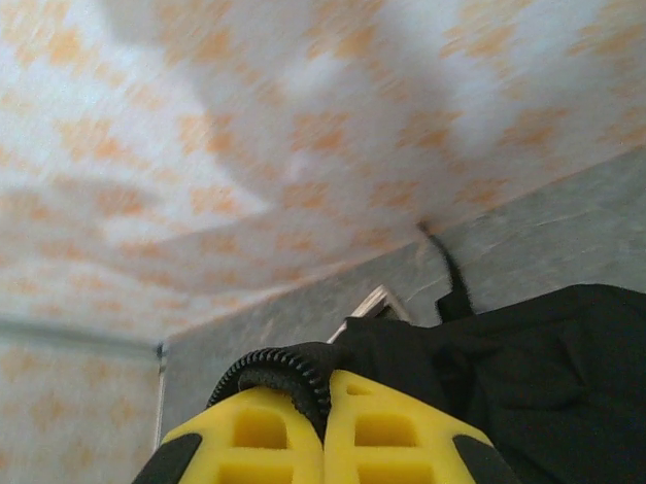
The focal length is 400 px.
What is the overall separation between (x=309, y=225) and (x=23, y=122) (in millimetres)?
278

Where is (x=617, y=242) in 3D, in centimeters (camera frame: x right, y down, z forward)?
(27.1, 0.0, 36.5)

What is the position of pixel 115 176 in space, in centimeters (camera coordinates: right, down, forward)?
(-19.1, -6.0, 36.9)

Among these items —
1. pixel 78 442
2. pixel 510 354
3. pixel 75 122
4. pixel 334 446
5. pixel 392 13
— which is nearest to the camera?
pixel 334 446

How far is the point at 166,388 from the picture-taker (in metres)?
0.744

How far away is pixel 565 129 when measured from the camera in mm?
355

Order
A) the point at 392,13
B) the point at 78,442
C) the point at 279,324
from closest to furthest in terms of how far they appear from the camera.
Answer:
the point at 392,13
the point at 279,324
the point at 78,442

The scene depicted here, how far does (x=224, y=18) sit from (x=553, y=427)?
32.4 cm

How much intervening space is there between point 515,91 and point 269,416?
328 millimetres

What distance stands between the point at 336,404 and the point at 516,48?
0.297 m

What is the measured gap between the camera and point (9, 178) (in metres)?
0.362

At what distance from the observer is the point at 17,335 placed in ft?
2.173

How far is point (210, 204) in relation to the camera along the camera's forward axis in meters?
0.420

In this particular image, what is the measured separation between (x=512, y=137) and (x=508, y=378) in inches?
8.37

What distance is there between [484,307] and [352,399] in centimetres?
38.8

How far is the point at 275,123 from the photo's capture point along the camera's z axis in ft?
1.070

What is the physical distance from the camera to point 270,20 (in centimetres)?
24.9

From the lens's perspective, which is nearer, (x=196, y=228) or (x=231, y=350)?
(x=196, y=228)

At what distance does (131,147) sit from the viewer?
13.33 inches

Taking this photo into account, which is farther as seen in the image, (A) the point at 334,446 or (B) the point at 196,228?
(B) the point at 196,228

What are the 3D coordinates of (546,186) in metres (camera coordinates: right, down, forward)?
(0.238, -0.059, 0.423)

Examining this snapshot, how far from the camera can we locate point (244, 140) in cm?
34.2

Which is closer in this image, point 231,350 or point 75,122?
point 75,122
